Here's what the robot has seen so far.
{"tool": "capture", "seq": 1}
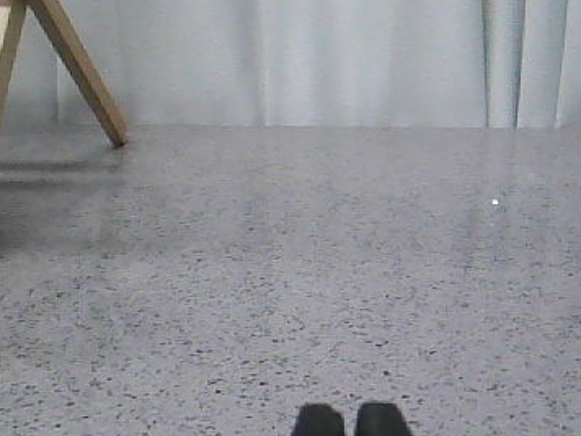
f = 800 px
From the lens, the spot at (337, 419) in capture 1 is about 10.7 centimeters away.
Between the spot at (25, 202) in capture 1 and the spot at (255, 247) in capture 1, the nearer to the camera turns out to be the spot at (255, 247) in capture 1.
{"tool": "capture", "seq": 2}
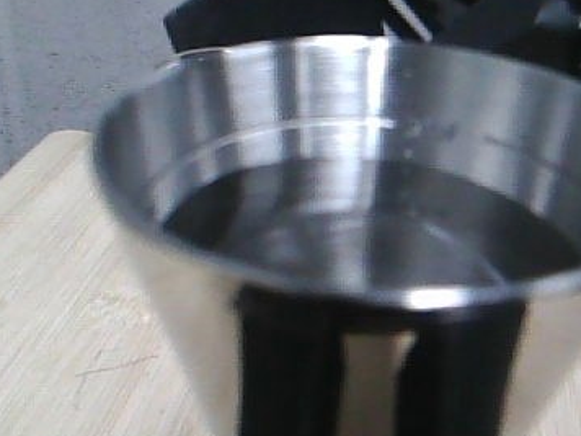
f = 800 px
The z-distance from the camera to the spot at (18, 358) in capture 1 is 34.3 centimeters.
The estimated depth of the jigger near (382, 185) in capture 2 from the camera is 8.5 centimeters.
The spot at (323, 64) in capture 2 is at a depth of 8.1 centimeters.
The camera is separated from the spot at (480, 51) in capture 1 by 67.9 centimeters.
